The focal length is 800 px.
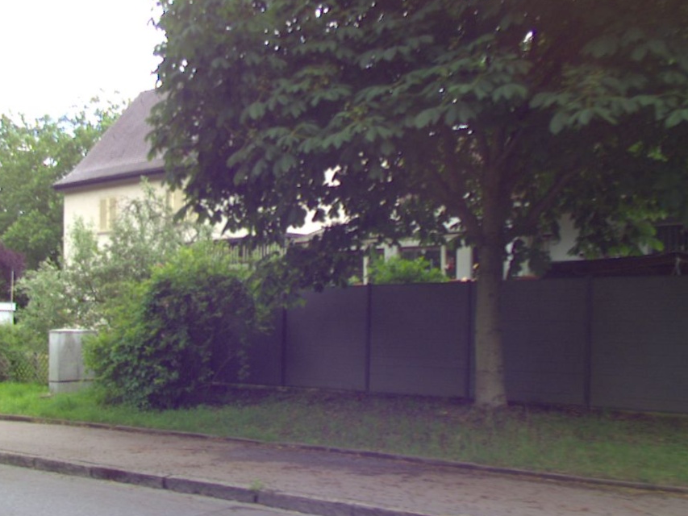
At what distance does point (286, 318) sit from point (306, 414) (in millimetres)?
3078

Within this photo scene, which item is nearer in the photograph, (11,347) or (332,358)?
(332,358)

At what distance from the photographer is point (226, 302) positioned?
13.8 meters

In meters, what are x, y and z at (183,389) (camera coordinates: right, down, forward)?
(-2.72, 2.17, 13.32)

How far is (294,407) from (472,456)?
4.49 meters

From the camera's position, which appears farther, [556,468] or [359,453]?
[359,453]

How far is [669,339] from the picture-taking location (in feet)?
38.6

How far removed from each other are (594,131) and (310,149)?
4.20 m

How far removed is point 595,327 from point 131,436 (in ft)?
22.8

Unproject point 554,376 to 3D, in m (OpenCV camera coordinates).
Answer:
(3.08, 1.73, 12.55)

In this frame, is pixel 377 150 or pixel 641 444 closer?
pixel 377 150

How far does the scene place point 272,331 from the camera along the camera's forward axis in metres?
14.3

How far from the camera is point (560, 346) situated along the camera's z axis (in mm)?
12525

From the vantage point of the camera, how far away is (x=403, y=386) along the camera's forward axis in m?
13.8

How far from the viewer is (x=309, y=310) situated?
14.9 m

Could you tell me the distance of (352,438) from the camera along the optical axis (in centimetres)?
1056

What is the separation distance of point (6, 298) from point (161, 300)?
40.4 m

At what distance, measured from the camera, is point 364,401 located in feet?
43.6

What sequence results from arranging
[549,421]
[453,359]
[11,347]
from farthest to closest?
[11,347] → [453,359] → [549,421]

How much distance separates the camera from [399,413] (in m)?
11.8

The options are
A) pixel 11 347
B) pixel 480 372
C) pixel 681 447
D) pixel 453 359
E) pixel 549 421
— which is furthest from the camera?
pixel 11 347

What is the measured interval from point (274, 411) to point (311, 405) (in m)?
0.76

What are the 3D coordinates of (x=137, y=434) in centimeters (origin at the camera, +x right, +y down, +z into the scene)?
(-311, 258, 1170)
